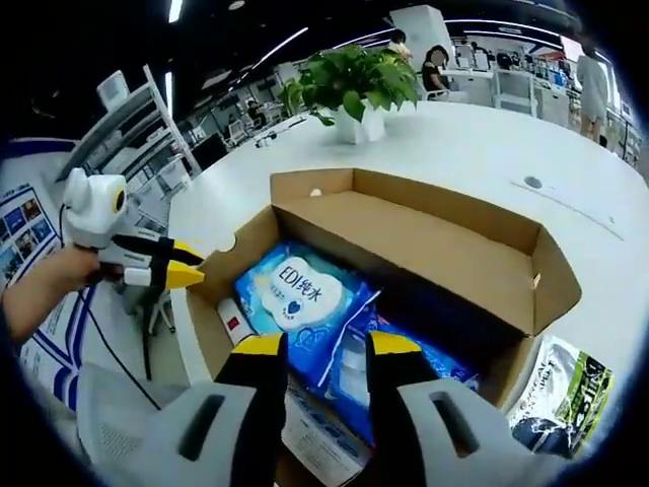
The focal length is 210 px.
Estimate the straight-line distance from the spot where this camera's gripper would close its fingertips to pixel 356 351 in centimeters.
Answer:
2.8

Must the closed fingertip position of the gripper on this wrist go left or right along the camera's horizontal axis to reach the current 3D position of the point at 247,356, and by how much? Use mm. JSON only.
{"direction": "left", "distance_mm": 45}

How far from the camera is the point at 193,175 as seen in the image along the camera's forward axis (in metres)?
1.695

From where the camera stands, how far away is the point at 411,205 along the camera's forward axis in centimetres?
27.2

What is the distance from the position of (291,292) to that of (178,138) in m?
2.062

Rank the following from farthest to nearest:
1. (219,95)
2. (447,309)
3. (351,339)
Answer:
(219,95) > (351,339) > (447,309)

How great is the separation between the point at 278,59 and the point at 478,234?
703.8 centimetres

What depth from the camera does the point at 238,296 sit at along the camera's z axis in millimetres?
254

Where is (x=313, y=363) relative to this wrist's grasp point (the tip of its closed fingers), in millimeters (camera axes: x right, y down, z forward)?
(-20, 42, 20)

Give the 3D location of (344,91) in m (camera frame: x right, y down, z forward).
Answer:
(0.044, -0.348, 0.415)

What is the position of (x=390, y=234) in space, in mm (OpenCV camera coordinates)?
(58, -4, 184)

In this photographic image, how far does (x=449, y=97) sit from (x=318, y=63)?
7.666 ft

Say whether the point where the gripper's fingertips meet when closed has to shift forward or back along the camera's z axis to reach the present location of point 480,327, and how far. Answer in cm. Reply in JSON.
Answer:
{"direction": "back", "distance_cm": 2.9}

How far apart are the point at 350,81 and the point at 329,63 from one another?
6.9 cm

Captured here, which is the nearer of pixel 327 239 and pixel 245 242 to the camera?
pixel 327 239

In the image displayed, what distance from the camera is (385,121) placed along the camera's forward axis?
2.150 ft

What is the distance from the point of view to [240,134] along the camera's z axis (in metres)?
4.421

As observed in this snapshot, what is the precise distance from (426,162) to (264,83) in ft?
21.547

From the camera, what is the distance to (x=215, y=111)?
4605 mm

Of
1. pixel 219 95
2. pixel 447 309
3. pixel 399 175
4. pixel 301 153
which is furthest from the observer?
pixel 219 95

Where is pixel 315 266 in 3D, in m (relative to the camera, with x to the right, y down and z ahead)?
(-0.011, 0.029, 0.233)

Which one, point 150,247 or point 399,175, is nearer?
point 150,247

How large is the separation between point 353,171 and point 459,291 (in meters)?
0.274

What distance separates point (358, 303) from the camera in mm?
162

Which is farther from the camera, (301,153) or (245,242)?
(301,153)

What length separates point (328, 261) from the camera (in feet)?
0.735

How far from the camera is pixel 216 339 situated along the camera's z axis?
17.9cm
